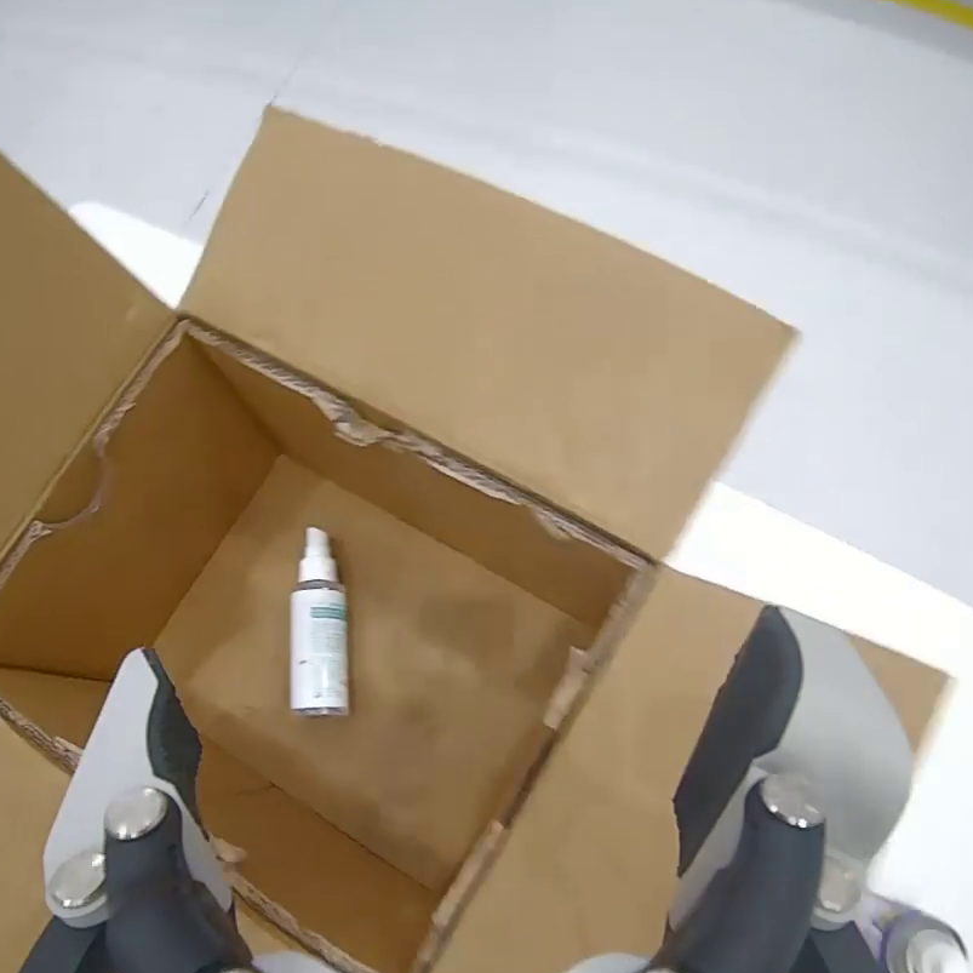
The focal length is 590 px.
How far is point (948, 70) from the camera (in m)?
1.29
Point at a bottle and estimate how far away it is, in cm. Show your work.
Pixel: (321, 628)
Edge pixels: (319, 528), (319, 716)
Span in the image = 716 - 528 = 188 px
Physical span ≈ 12.8 cm
Depth = focal length × physical span / span in the image = 590 × 12.8 / 188 = 40.2 cm
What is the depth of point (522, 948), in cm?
24.0
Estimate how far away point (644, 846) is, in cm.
23.7
